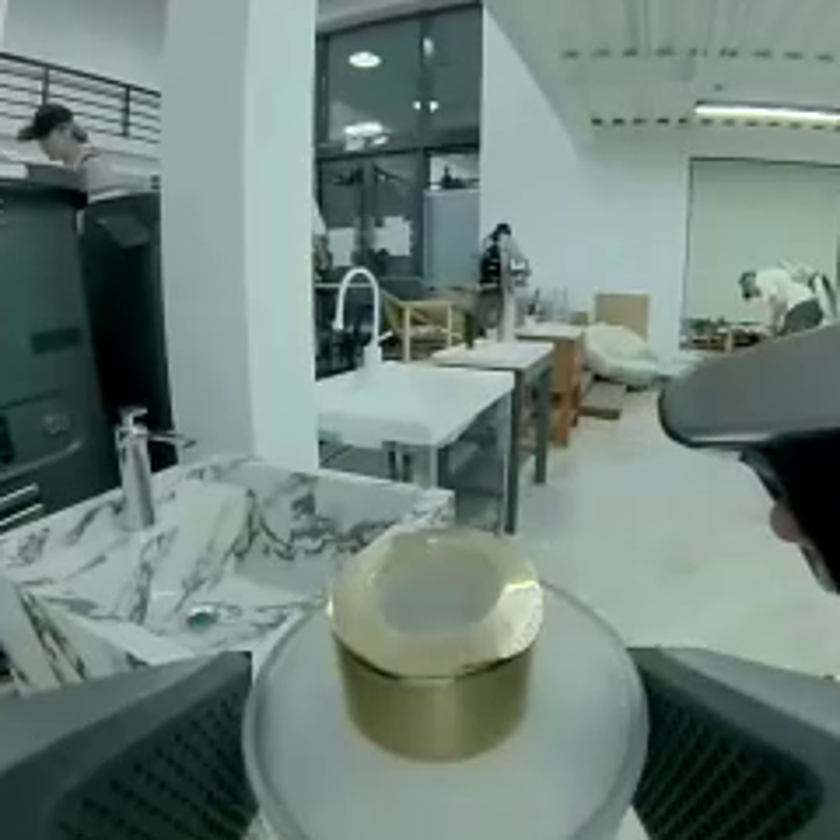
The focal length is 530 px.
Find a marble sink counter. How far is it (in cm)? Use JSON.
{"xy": [194, 565], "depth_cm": 73.8}
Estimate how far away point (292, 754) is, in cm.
6.9
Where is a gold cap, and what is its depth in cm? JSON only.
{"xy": [439, 642], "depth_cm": 6.5}
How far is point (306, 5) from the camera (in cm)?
95.4
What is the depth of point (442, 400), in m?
1.41
